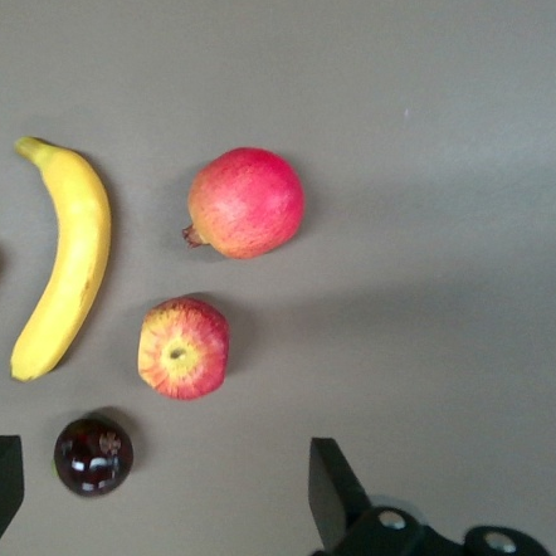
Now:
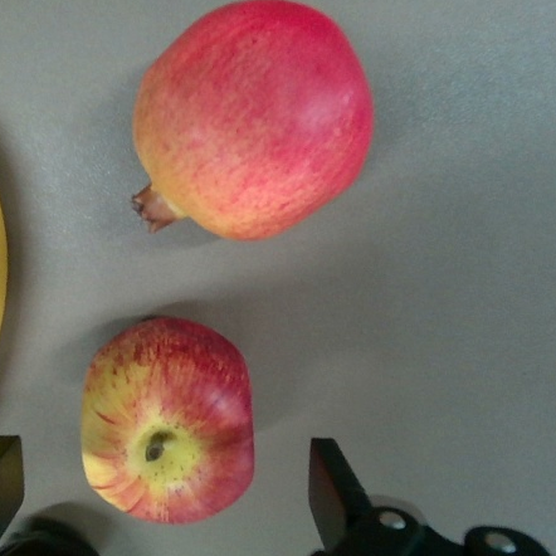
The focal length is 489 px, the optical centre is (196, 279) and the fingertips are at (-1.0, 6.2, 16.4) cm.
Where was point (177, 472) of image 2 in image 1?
[185, 369]
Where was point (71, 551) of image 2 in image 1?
[115, 428]
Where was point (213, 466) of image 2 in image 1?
[203, 366]
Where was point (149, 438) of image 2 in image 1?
[172, 350]
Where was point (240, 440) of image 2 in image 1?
[218, 355]
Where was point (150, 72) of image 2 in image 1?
[199, 174]
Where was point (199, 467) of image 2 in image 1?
[196, 366]
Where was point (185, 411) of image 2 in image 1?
[193, 335]
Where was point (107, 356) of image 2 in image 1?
[157, 308]
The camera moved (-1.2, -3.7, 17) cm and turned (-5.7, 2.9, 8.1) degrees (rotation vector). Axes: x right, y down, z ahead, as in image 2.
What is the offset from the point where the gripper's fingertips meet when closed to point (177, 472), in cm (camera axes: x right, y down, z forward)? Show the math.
Same point in image 1: (185, 369)
Lens distortion: small
Without the rotation = (185, 369) rotated by (5.7, -2.9, -8.1) degrees = (170, 322)
Shift in y = 322 - 472 = -150 px
Pixels from centre = 322 - 279 = 43 px
Depth = (focal length · move down - pixels from centre · move ahead) / shift = (489 · (-3.7) - 43 · 17) / (-150) = (-1809.3 - 731) / (-150) = -2540.3 / (-150) = 16.9 cm
Right of the camera = (x - centre x) · depth / focal length = (177 - 196) · 16.9 / 489 = -0.7 cm
Down from the camera = (y - centre y) · depth / focal length = (472 - 279) · 16.9 / 489 = 6.7 cm
From the fingertips = (right, down, depth) - fingertips = (-0.7, 6.7, 16.9) - (-1.0, 6.2, 16.4) = (0.3, 0.5, 0.5) cm
Between the fingers? yes
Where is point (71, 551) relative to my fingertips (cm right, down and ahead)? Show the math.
Same point in image 1: (115, 428)
Lens distortion: small
Without the rotation = (115, 428) rotated by (5.7, -2.9, -8.1) degrees = (110, 389)
Shift in y = 389 - 551 = -162 px
Pixels from centre = 389 - 279 = 110 px
Depth = (focal length · move down - pixels from centre · move ahead) / shift = (489 · (-3.7) - 110 · 17) / (-162) = (-1809.3 - 1870) / (-162) = -3679.3 / (-162) = 22.7 cm
Right of the camera ≈ -5.9 cm
Down from the camera ≈ 12.8 cm
From the fingertips = (right, down, depth) - fingertips = (-5.9, 12.8, 22.7) - (-1.0, 6.2, 16.4) = (-4.9, 6.6, 6.3) cm
Between the fingers? no
